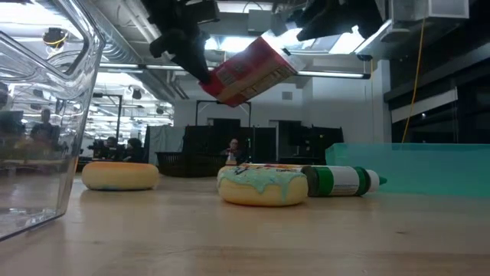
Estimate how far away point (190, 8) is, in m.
0.41
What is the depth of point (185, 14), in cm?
41.5
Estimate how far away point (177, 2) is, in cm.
42.0
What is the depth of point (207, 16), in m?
0.41
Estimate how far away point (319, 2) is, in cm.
40.3
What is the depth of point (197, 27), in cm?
46.3
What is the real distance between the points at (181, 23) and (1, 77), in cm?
30.3
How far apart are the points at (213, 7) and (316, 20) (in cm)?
17.1
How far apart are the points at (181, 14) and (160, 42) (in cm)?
7.7
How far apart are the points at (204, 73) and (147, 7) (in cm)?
14.1
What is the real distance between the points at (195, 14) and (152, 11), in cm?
7.3
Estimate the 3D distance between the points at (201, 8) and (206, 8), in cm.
0.8
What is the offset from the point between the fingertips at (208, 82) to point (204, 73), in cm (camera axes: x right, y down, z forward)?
-0.5, -1.4, -1.5
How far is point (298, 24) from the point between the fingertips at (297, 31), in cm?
2.5
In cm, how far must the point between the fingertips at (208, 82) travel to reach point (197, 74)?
2.6
